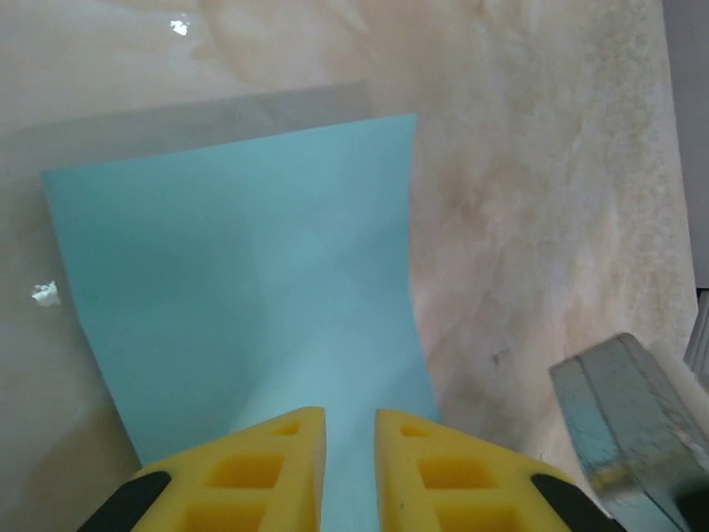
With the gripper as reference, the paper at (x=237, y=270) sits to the left.
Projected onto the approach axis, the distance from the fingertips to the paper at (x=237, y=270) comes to 27 mm.
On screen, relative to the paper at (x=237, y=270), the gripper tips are lower.
